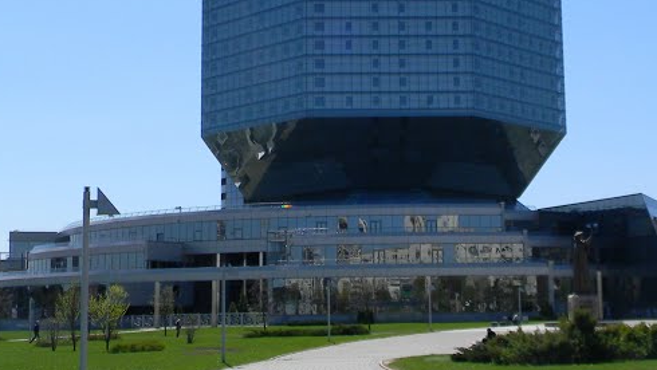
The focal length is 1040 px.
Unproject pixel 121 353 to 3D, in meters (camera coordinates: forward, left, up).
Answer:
(55.72, 10.88, -8.86)

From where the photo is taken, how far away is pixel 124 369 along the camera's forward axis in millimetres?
40404

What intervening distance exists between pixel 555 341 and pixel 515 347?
1.44 metres

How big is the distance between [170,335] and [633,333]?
45519 mm

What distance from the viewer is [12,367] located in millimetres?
43208

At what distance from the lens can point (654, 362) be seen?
117 ft

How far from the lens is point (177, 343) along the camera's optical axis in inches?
2534

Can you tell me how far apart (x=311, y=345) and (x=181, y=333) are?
952 inches

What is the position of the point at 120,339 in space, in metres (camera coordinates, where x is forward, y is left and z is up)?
(68.73, 13.51, -10.06)

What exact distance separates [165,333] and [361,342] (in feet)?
79.9

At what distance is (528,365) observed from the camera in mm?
35872

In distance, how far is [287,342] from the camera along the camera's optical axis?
205 feet

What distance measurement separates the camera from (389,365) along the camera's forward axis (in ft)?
126

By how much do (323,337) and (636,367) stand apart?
38.0 metres

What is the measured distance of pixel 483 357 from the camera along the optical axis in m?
38.2

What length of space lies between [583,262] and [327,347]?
15859 mm

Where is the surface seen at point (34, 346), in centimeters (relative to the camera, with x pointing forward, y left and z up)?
(6679, 1848, -1016)

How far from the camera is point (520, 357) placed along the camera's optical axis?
36497 mm
